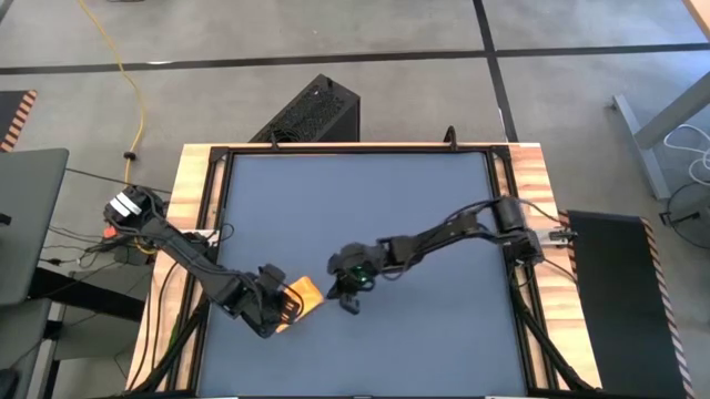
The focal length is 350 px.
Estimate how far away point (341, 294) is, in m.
0.839
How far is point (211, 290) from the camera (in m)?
0.712
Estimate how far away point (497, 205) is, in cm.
71.8
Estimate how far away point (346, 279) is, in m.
0.865
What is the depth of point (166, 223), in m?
0.669
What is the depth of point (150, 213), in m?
0.721
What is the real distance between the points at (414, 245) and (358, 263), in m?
0.130
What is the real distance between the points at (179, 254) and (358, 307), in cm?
40.9
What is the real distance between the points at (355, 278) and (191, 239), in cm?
42.4
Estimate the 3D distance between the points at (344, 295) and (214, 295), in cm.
28.6
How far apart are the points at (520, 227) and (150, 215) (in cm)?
74.6
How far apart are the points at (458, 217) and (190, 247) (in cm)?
53.9
